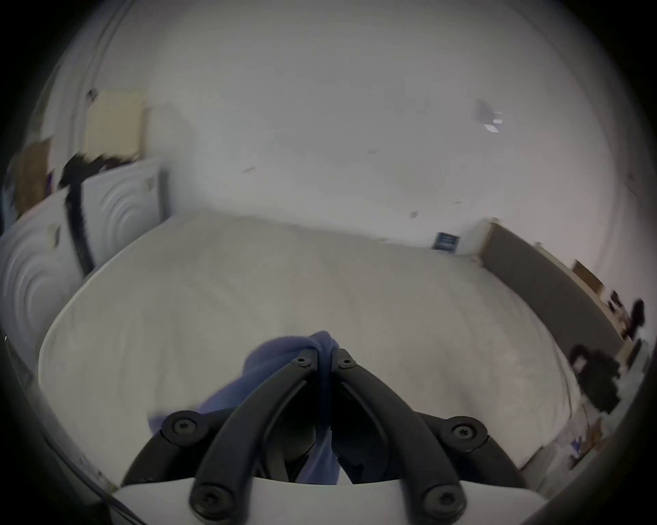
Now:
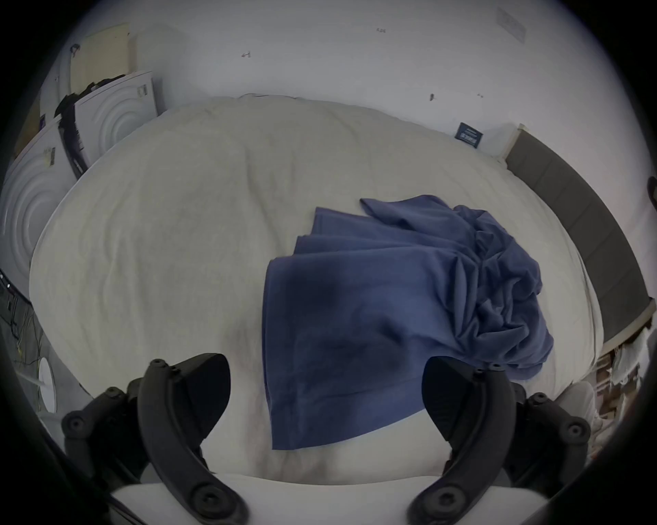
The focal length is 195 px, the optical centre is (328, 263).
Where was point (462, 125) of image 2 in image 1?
[439, 235]
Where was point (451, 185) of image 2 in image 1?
[430, 342]
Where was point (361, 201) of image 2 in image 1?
hidden
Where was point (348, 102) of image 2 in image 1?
[337, 229]
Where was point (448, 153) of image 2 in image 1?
[428, 290]
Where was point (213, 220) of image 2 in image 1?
hidden
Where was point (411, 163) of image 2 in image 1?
[398, 330]
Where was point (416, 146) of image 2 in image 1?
[402, 297]
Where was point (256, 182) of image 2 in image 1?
hidden
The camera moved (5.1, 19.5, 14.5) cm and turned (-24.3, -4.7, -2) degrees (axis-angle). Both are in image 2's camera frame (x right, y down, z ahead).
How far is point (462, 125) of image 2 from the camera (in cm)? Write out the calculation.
In image 1: (439, 235)
Lens distortion: too large to triangulate
Depth ≈ 74.8 cm
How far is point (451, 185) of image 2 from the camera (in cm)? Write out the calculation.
In image 1: (430, 342)
Lens distortion: too large to triangulate
Depth ≈ 35.1 cm
